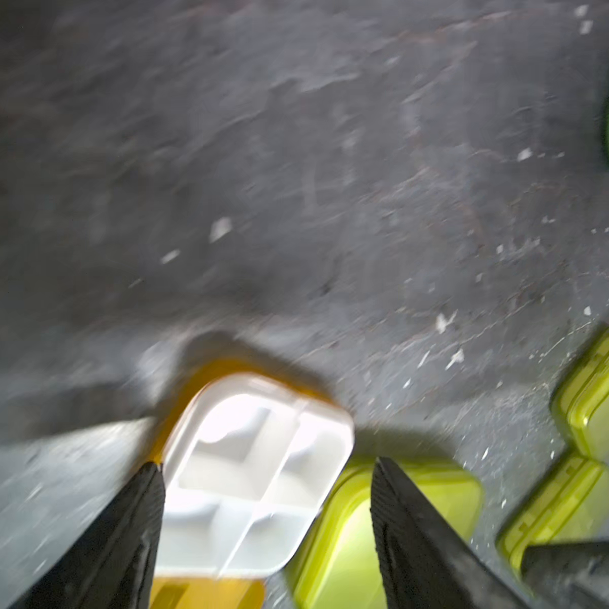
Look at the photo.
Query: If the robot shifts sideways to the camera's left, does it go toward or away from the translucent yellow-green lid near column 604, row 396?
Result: away from
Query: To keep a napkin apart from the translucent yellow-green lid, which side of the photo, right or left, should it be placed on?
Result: left
